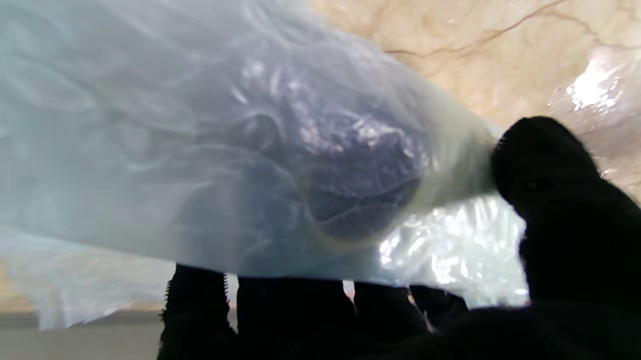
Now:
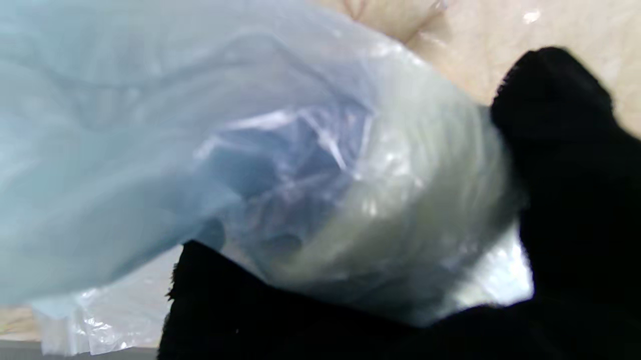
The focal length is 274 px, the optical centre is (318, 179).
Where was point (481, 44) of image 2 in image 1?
[453, 94]
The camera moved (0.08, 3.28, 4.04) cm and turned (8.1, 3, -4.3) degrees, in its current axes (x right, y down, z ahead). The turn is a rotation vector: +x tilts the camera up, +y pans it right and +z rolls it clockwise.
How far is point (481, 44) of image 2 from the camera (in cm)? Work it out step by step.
Same point in image 1: (453, 94)
Lens distortion: small
Corrected for the turn = (453, 94) rotated by (-8.1, -3, 4.3) degrees = (436, 146)
Parallax in y = 146 - 44 = 102 px
Pixels from centre = 146 - 179 = -33 px
Depth = (focal length · move down - pixels from centre · move ahead) / parallax = (274 · 3.28 - (-33) · 4.04) / 102 = (898.72 - (-133.32)) / 102 = 1032.04 / 102 = 10.1 cm
